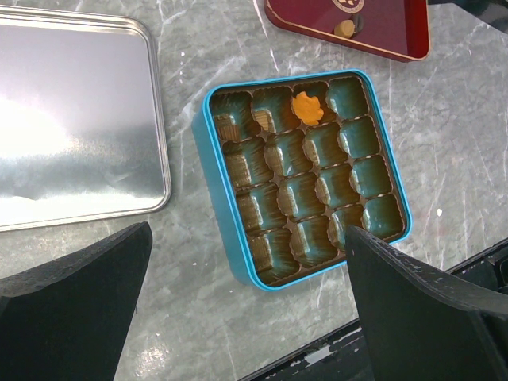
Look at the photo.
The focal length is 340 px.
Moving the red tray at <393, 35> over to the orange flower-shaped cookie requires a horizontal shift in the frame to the left.
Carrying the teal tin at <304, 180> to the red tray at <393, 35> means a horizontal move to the right in the frame.
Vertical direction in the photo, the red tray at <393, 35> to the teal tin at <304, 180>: down.
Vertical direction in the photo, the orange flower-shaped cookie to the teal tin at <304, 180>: down.
